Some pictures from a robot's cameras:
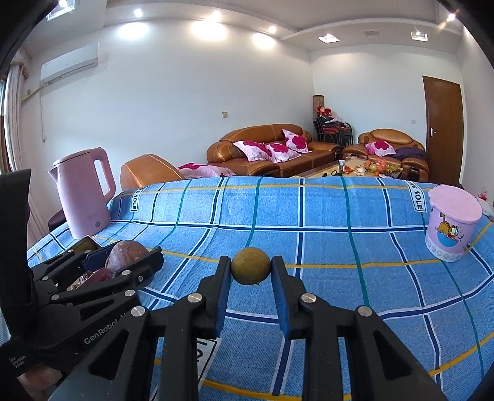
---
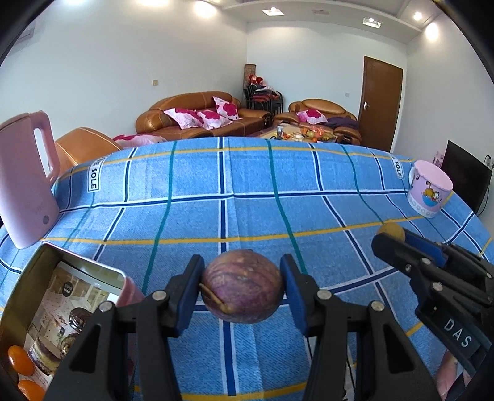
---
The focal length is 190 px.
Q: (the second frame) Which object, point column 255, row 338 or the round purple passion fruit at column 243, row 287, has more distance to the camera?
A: Point column 255, row 338
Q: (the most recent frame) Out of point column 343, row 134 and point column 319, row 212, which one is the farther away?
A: Point column 343, row 134
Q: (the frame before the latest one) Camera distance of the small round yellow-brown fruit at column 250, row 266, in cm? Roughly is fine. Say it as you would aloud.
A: Eleven centimetres
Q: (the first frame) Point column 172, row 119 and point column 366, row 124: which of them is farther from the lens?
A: Point column 366, row 124
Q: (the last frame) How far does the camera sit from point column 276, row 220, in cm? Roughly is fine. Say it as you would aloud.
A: Twenty-three centimetres
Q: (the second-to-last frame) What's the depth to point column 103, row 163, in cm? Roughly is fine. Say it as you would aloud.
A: Forty-one centimetres
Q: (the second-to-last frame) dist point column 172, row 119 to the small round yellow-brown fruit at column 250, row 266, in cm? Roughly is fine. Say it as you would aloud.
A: Two hundred forty-nine centimetres
